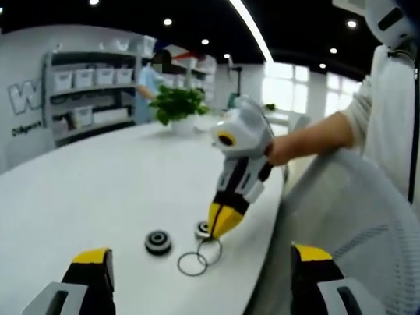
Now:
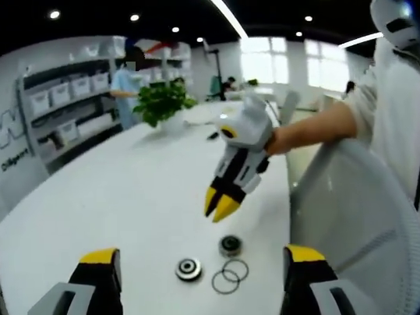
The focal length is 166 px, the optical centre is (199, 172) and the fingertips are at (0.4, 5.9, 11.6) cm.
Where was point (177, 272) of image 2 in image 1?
[146, 243]
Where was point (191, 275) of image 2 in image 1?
[159, 247]
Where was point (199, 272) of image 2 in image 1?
[168, 246]
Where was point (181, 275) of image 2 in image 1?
[150, 246]
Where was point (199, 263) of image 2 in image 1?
[170, 238]
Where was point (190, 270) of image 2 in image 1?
[159, 242]
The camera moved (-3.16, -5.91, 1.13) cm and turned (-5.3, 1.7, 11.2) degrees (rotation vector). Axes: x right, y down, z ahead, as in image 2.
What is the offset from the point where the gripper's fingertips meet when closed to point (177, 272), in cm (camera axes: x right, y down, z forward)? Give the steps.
Same point in image 1: (146, 243)
Lens distortion: too large to triangulate
Estimated depth ≈ 23.1 cm
Right of the camera ≈ -3.5 cm
Down from the camera ≈ 16.0 cm
From the fingertips = (right, down, depth) - fingertips = (-3.5, 16.0, 23.1) - (0.4, 5.9, 11.6) = (-3.9, 10.1, 11.5) cm
Is that point where the fingertips would close? no
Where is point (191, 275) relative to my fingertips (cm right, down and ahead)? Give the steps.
Same point in image 1: (159, 247)
Lens distortion: too large to triangulate
Estimated depth ≈ 22.5 cm
Right of the camera ≈ -1.2 cm
Down from the camera ≈ 16.1 cm
From the fingertips = (right, down, depth) - fingertips = (-1.2, 16.1, 22.5) - (0.4, 5.9, 11.6) = (-1.6, 10.2, 10.9) cm
Is that point where the fingertips would close? no
